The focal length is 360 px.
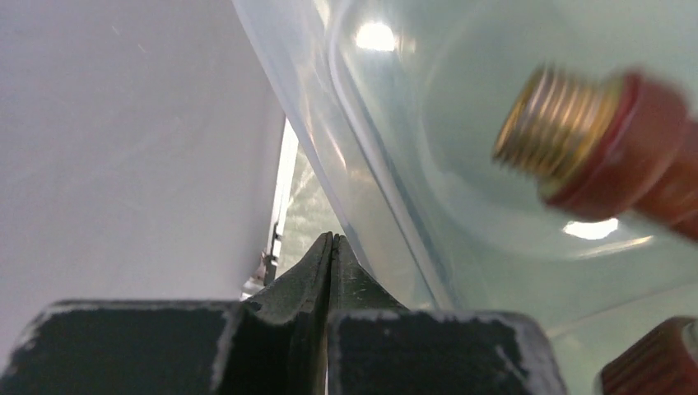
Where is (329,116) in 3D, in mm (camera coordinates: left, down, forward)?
(11, -52, 220)

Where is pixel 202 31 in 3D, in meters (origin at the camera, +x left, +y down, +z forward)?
(0.084, -0.097, 0.204)

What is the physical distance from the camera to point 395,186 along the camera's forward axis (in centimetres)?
22.8

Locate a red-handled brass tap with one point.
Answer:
(569, 123)

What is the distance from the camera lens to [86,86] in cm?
14.6

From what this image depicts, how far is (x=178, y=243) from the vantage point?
0.835ft

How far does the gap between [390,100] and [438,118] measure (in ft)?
0.105

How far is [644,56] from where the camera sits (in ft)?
0.579

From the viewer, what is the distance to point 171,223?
0.782 ft

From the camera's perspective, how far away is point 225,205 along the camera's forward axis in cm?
30.7

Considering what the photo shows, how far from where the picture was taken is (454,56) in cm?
20.6

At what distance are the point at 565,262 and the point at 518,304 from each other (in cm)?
4.1

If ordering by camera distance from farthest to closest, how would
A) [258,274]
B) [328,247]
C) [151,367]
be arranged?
1. [258,274]
2. [328,247]
3. [151,367]

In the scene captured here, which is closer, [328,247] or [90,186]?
[328,247]

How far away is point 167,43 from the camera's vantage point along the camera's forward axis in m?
0.181

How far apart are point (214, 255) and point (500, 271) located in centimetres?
23.5

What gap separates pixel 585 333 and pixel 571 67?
6.81 inches

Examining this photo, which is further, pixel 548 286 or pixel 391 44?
pixel 548 286
